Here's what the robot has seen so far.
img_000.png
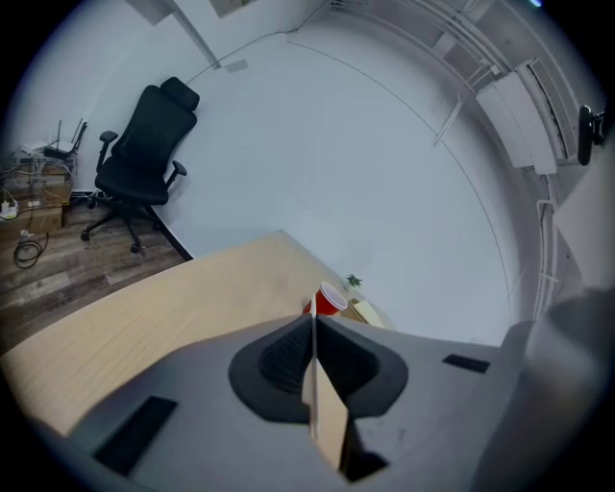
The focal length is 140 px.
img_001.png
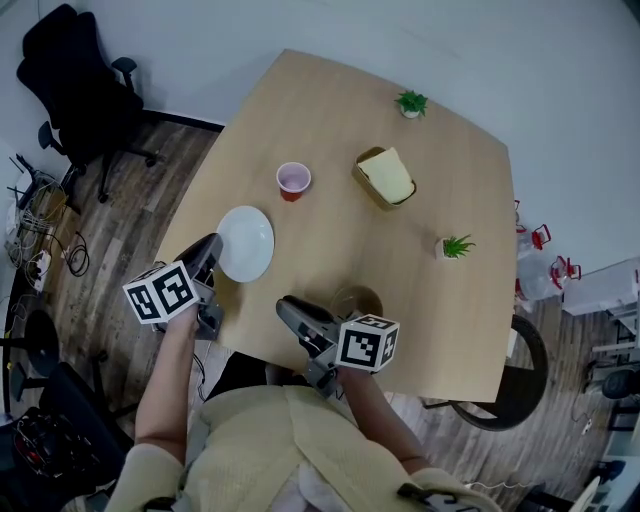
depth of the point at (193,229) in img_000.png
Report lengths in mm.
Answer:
The point at (193,229) in img_000.png is at a depth of 953 millimeters.
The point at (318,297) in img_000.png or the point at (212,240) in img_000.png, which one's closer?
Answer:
Between the point at (318,297) in img_000.png and the point at (212,240) in img_000.png, the nearer to the camera turns out to be the point at (318,297) in img_000.png.
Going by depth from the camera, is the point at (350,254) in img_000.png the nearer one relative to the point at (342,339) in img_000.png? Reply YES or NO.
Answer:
NO
